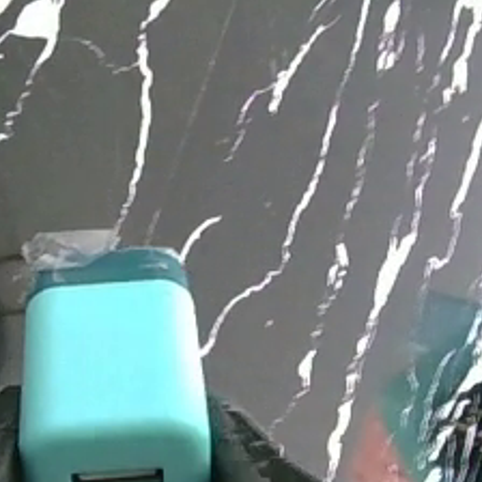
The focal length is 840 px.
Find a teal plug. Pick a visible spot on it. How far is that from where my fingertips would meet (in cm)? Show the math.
Where the fingertips would meet: at (121, 422), depth ≈ 14.9 cm
Teal plug: at (112, 407), depth ≈ 11.7 cm
Forward = object depth - fingertip depth = 11.7 - 14.9 = -3.2 cm
Right of the fingertips ≈ -0.1 cm
Down from the fingertips ≈ -0.6 cm
Total distance = √(forward² + right² + down²) = √((-3.2)² + (-0.1)² + (-0.6)²) = 3.3 cm
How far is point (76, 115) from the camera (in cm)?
16.1
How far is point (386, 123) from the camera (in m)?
0.25
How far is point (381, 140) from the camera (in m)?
0.25
